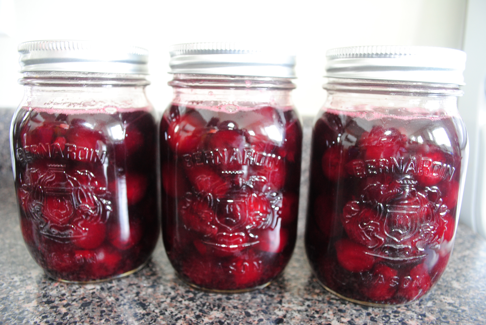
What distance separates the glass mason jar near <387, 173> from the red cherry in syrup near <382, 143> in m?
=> 0.015 m.
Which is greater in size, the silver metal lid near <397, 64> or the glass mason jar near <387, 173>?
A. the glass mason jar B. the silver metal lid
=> A
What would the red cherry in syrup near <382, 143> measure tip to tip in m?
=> 0.025 m.
